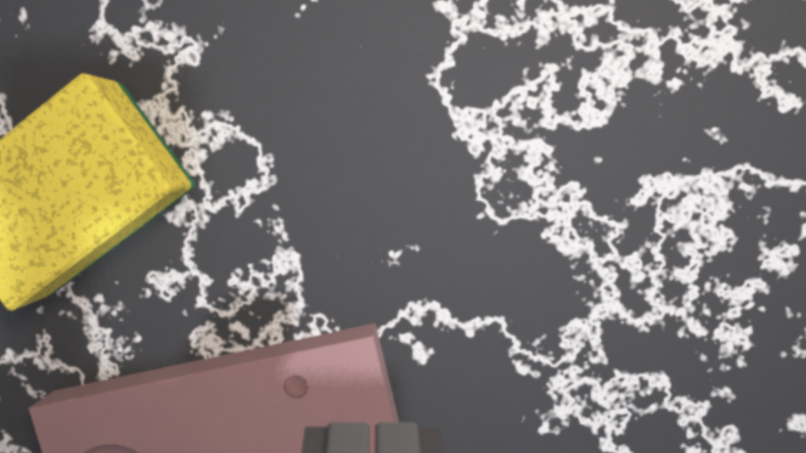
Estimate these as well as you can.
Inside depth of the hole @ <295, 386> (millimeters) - 5 millimetres
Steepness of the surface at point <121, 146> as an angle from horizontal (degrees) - 0°
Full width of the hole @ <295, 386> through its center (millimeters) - 12 millimetres
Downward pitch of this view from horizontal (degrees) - 83°
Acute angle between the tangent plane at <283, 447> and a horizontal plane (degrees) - 0°
